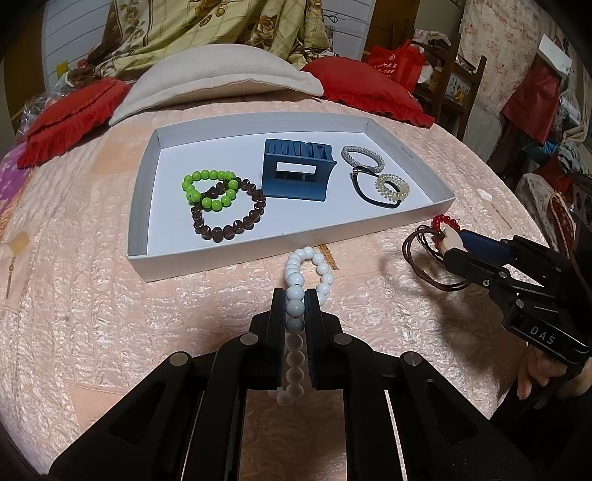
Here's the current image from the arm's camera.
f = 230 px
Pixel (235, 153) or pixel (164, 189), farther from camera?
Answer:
pixel (235, 153)
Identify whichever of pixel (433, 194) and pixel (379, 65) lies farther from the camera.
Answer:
pixel (379, 65)
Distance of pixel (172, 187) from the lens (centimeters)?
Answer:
20.9
